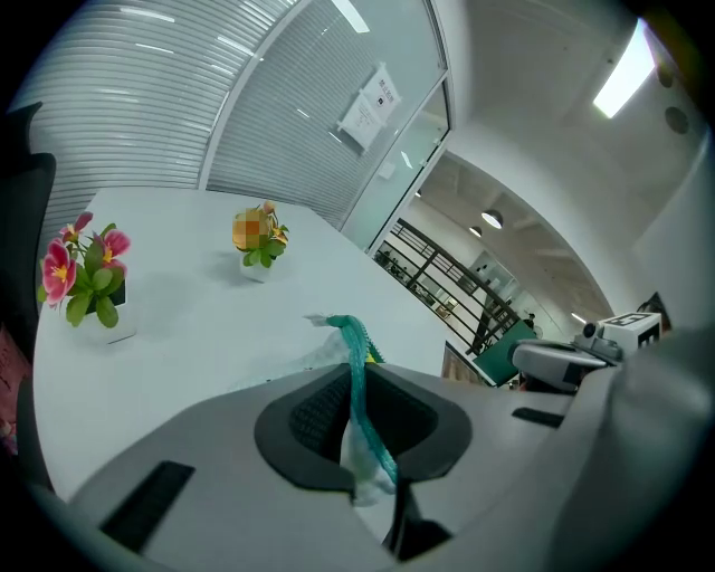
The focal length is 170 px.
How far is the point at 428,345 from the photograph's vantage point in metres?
0.476

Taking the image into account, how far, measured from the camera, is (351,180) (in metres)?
1.106

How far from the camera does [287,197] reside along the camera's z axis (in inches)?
32.58

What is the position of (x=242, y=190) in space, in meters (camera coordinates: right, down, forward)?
(-0.500, -0.411, 0.614)

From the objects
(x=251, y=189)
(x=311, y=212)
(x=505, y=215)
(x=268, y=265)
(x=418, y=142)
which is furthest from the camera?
(x=505, y=215)

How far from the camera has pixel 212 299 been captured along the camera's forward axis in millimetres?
232

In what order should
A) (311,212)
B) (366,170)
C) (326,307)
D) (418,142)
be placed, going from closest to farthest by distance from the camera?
1. (326,307)
2. (311,212)
3. (366,170)
4. (418,142)

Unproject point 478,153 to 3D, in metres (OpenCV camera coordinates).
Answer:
(1.532, -1.614, 1.517)

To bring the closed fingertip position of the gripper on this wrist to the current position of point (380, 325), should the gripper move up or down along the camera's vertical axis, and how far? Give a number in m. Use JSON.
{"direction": "down", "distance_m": 0.059}

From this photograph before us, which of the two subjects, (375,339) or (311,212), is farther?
(311,212)

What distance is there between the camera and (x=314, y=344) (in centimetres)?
28.4

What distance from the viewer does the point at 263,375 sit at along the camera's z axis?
0.197 meters

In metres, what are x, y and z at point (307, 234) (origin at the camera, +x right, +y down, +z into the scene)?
(-0.189, -0.194, 0.642)

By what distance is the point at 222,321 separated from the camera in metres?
0.219

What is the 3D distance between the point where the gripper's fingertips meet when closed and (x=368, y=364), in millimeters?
9

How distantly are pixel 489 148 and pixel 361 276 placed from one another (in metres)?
2.483

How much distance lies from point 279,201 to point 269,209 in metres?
0.643

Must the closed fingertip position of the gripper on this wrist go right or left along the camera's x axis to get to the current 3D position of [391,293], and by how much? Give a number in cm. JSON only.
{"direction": "right", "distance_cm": 12.8}

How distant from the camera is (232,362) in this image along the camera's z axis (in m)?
0.186

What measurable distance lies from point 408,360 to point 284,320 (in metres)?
0.298

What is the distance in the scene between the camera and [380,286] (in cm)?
61.9

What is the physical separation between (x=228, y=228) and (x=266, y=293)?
26.1 centimetres

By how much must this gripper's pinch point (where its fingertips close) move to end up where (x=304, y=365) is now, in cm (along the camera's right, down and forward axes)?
(-8.7, 7.5, 12.9)

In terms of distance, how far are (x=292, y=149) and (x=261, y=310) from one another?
2.569ft

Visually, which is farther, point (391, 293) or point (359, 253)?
point (359, 253)

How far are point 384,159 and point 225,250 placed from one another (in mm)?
1341

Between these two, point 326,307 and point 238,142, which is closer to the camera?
point 326,307
